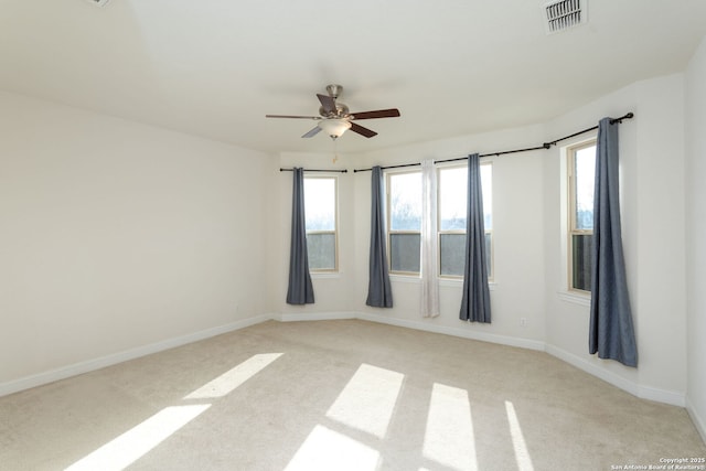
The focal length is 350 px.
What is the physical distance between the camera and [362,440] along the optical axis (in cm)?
236

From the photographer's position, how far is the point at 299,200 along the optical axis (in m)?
5.45

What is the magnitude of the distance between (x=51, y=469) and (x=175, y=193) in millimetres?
3096

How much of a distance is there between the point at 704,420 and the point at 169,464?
354 cm

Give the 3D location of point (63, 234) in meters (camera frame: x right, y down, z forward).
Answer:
(-2.89, -0.01, 3.47)

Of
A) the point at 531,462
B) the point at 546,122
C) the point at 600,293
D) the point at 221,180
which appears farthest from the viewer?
the point at 221,180

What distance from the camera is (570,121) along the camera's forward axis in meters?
3.70

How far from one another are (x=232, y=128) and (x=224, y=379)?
2.91 metres

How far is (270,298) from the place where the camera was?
5.69 meters

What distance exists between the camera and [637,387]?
2957 millimetres

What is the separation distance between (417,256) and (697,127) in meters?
3.31

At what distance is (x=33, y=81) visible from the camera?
2914mm

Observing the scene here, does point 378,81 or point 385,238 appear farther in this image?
point 385,238

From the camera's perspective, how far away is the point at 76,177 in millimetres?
3562

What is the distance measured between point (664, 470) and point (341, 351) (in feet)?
9.43

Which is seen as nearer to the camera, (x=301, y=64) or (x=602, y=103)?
(x=301, y=64)

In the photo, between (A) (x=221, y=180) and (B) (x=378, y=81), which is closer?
(B) (x=378, y=81)

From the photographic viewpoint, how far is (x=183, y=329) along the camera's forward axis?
4500mm

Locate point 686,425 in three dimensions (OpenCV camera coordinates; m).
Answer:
(2.42, 1.37, 2.52)

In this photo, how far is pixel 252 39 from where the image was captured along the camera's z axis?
7.61 ft

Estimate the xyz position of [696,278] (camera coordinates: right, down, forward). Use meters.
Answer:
(2.51, 0.31, 2.54)

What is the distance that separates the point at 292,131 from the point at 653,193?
147 inches

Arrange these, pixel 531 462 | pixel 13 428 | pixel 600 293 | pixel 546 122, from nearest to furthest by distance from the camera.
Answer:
1. pixel 531 462
2. pixel 13 428
3. pixel 600 293
4. pixel 546 122
